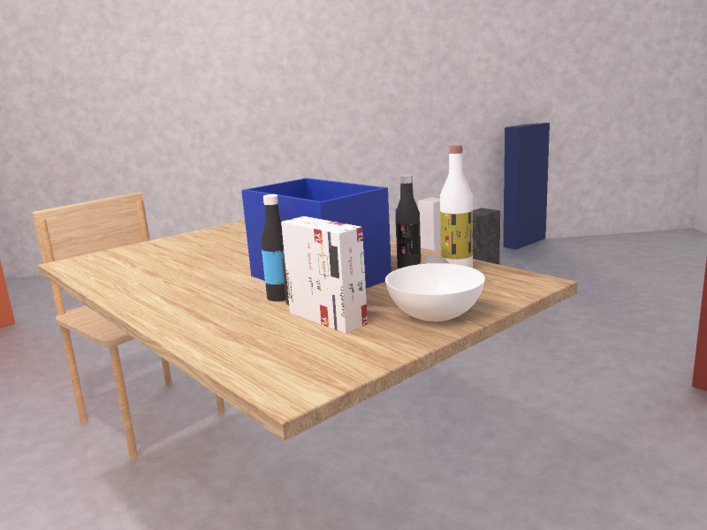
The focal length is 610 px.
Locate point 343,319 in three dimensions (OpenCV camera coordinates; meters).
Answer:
(-0.019, 0.102, 1.141)

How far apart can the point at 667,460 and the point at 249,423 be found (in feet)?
4.766

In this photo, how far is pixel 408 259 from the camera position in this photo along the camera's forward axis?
1.493 metres

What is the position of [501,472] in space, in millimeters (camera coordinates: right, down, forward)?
(474, 664, 1944)

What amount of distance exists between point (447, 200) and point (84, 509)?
1476 millimetres

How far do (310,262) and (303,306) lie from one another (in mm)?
105

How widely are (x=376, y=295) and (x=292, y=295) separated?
200 mm

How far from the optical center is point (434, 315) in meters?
1.138

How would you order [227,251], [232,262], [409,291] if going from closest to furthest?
[409,291], [232,262], [227,251]

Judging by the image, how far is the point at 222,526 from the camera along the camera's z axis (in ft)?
5.839

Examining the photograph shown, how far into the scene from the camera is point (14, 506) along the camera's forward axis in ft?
6.301

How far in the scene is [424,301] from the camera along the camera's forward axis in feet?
3.659

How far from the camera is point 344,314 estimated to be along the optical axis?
113.6 centimetres

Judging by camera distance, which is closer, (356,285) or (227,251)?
(356,285)

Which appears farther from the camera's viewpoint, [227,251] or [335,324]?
[227,251]

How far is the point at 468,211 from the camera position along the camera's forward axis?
1.406 m

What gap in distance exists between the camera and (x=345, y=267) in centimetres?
111.5

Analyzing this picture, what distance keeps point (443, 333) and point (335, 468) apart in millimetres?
1070

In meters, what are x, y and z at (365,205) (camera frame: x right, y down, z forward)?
(0.026, -0.132, 1.341)

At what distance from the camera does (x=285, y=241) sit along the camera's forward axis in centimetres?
121.6

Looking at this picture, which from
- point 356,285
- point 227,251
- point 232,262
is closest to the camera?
point 356,285

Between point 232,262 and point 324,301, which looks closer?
point 324,301

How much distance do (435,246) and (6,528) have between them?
1856mm
